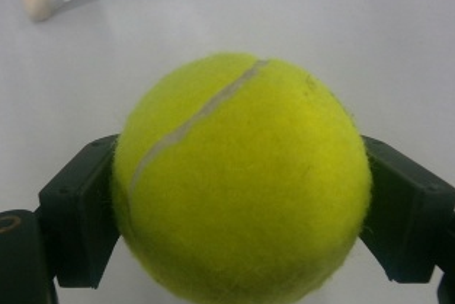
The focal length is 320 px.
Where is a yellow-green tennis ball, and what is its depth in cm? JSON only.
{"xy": [242, 184], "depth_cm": 6.7}
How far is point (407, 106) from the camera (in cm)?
16.6
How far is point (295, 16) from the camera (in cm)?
17.2
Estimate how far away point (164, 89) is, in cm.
7.9
